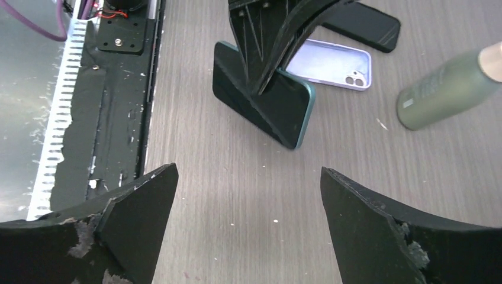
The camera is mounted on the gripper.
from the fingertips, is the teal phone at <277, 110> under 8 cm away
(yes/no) No.
